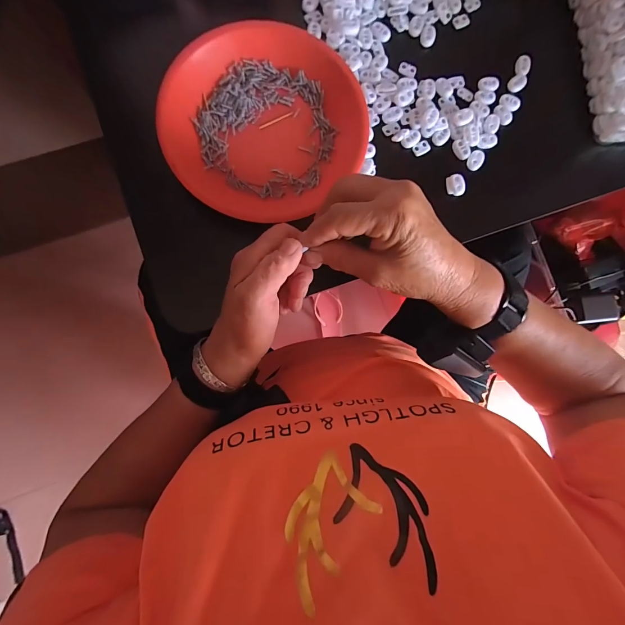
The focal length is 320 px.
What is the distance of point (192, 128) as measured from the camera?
31.3 cm

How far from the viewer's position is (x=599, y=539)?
0.16 metres

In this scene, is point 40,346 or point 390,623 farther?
point 40,346

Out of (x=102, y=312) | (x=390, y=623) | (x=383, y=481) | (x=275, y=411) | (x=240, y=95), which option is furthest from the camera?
(x=102, y=312)

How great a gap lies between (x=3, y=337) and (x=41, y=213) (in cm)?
50.4

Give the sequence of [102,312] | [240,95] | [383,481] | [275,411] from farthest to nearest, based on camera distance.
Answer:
[102,312] → [240,95] → [275,411] → [383,481]

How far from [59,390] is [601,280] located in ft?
6.62

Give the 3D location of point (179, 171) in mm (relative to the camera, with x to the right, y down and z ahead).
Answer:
(-123, -131, 297)

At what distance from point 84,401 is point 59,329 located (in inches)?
17.64

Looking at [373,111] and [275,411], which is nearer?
[275,411]

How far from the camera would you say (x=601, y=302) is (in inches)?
23.80

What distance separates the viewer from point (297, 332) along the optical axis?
3.456ft

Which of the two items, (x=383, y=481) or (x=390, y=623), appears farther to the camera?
(x=383, y=481)

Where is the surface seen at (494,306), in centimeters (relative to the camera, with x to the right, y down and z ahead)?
(14.2, -0.5, 24.8)

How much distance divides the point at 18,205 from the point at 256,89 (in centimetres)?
128.2

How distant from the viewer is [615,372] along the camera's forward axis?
26.7 cm

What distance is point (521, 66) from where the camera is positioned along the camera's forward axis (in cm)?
35.6

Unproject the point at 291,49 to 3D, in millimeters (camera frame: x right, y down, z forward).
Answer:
(-21, -263, 320)

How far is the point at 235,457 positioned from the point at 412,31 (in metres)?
0.45

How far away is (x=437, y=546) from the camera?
16.0 cm

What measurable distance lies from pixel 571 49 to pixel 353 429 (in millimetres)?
498

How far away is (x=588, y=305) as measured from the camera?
603 mm

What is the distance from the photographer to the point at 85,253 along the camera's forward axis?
1.34m
